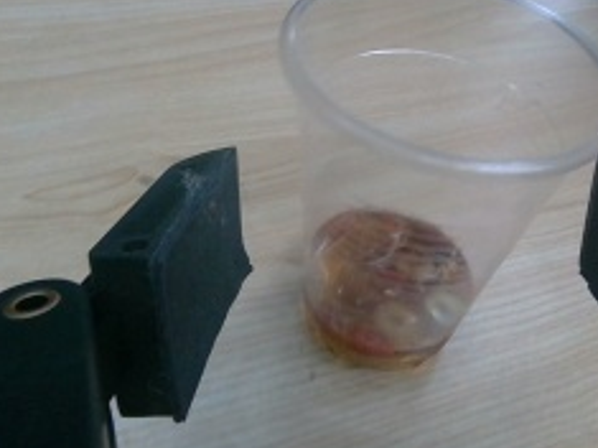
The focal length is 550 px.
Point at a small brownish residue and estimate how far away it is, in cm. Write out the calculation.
Location: (388, 286)
Edge pixels: (308, 263), (464, 310)
Size in the image = sqrt((464 - 308)^2 + (310 - 263)^2) = 163 px
True size: about 4.3 cm
Depth = focal length * true size / size in the image = 550 * 4.3 / 163 = 14.5 cm
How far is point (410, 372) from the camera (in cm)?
16.6
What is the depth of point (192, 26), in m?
0.27
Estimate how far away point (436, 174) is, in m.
0.10
